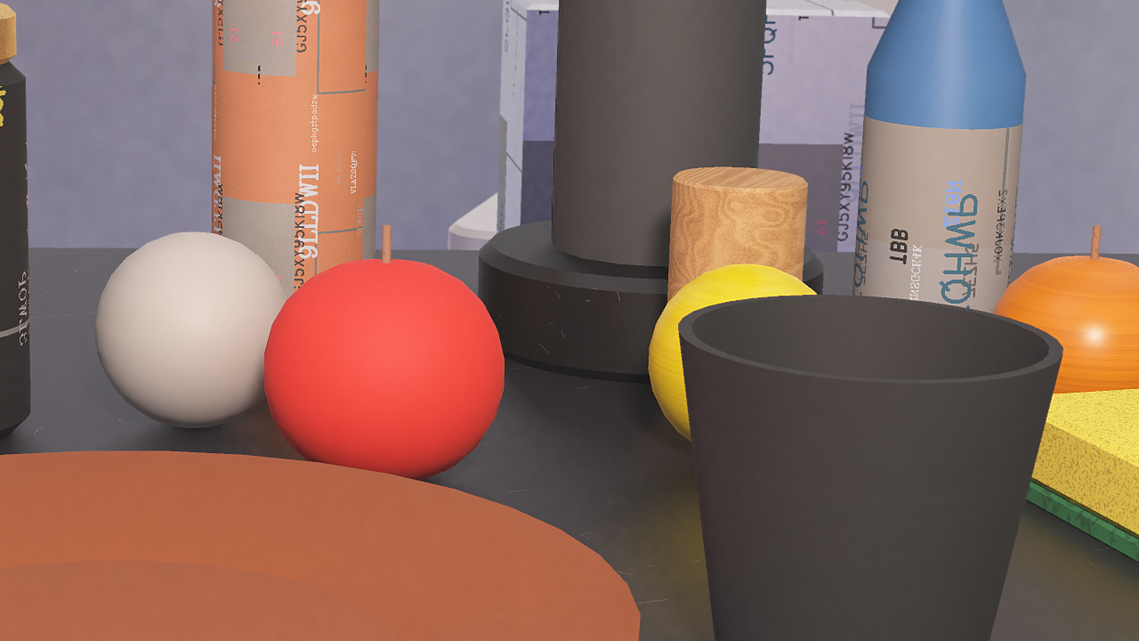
Q: What's the distance from my viewpoint to pixel x=526, y=111? Measure in m.
A: 1.754
Q: From this vantage point, how far off is pixel x=547, y=212? Measure in m.
A: 1.774
Q: Estimate the depth separation of pixel x=1079, y=382 relative to pixel x=1023, y=331. Measure in m.
A: 0.173
Q: depth of the ball near x=189, y=328
Measure in m.
A: 0.676
Q: Looking at this photo, is pixel x=941, y=478 farther from the camera than pixel x=199, y=386? Answer yes or no.
A: No
